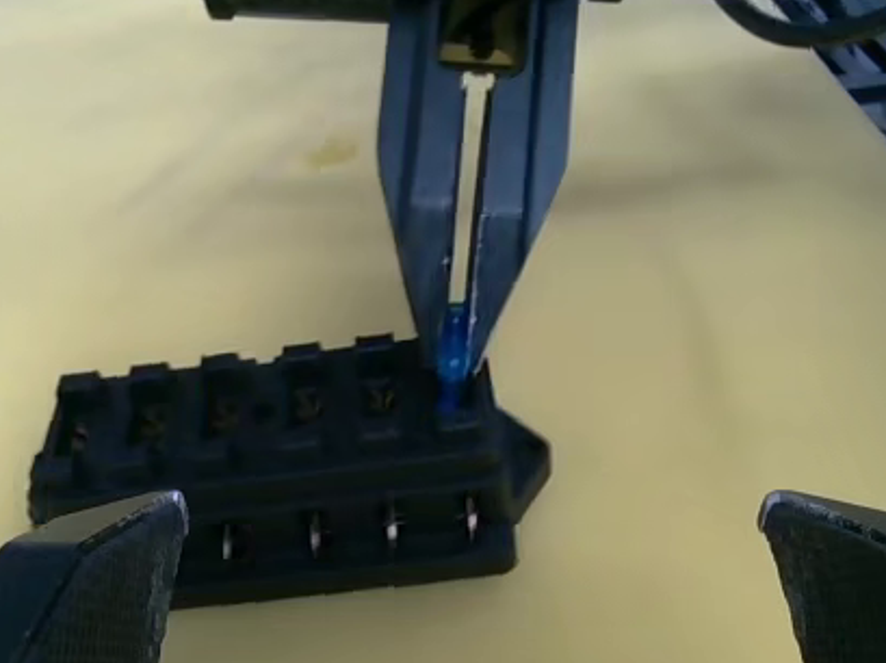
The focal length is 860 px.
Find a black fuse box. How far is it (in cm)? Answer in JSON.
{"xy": [330, 475], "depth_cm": 15.3}
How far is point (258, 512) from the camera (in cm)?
15.7
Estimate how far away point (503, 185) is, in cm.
14.9
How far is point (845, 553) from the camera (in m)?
0.086
